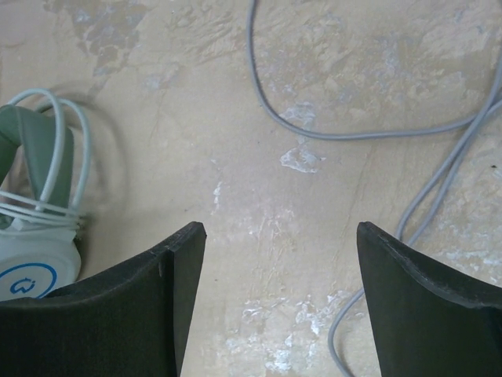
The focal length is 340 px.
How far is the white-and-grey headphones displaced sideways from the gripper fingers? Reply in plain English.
From here, 228 mm left.
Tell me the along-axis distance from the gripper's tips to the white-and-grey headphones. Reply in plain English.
53 mm along the approach axis.
